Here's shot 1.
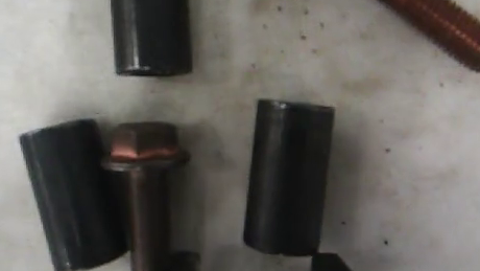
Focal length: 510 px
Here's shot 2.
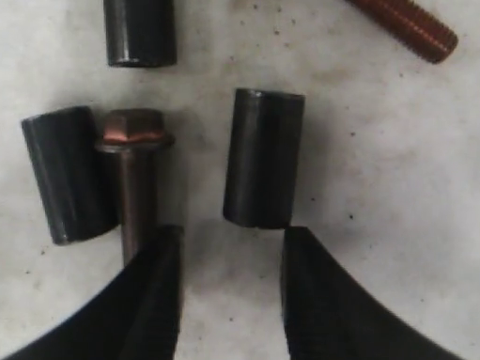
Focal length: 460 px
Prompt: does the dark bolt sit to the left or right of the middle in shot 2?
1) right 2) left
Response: 2) left

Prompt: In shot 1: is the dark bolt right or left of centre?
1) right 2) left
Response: 2) left

